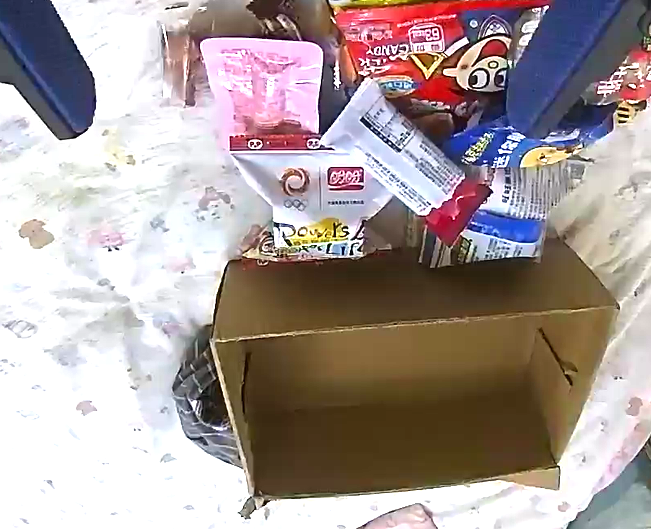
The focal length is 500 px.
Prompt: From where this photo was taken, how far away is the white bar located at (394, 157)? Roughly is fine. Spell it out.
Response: two hundred sixty-two millimetres

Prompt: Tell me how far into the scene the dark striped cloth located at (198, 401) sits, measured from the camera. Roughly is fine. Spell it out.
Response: four hundred twenty-five millimetres

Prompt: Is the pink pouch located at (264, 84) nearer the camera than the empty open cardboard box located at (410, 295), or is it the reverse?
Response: the pink pouch

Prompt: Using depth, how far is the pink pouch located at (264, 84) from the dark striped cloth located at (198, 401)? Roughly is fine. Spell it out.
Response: two hundred ninety-two millimetres

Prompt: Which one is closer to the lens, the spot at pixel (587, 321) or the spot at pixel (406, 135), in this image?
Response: the spot at pixel (406, 135)

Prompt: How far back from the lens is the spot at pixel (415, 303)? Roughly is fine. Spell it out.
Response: three hundred twenty-two millimetres

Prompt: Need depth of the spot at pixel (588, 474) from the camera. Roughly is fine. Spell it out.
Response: five hundred seventy-nine millimetres

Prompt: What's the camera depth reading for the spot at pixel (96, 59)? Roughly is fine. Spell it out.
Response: two hundred twenty-one millimetres

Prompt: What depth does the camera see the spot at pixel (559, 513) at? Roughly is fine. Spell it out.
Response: six hundred forty-two millimetres

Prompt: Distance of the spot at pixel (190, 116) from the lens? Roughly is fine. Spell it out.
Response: two hundred seventy-four millimetres

